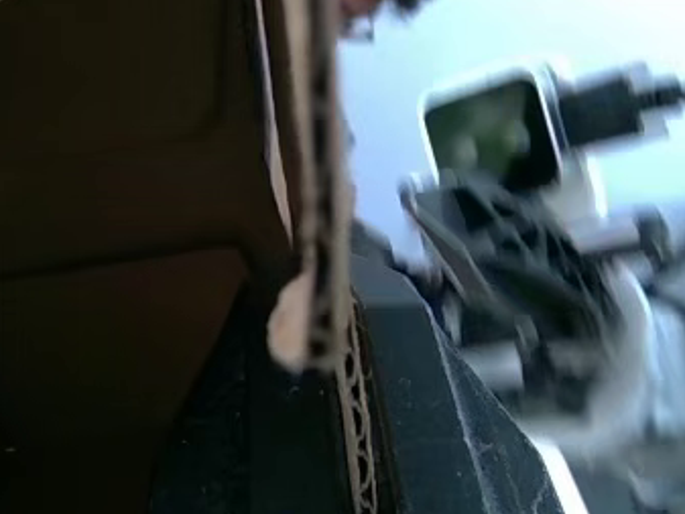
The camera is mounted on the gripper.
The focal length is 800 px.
Prompt: What's the distance from my viewpoint to the spot at pixel (490, 427)?
Response: ~70mm.

Prompt: Work out how far the spot at pixel (360, 474) is from the camera's viewpoint.
Response: ~67mm.

Prompt: I want the one farther from the camera, the spot at pixel (653, 254) or the spot at pixel (643, 447).
Response: The spot at pixel (643, 447).

Prompt: In this image, is the spot at pixel (478, 415) over 100mm away from the camera? (yes/no)
Response: No.

Prompt: From the camera's viewpoint, is the spot at pixel (590, 370) closer in than the spot at pixel (232, 352)? (yes/no)
Response: No.

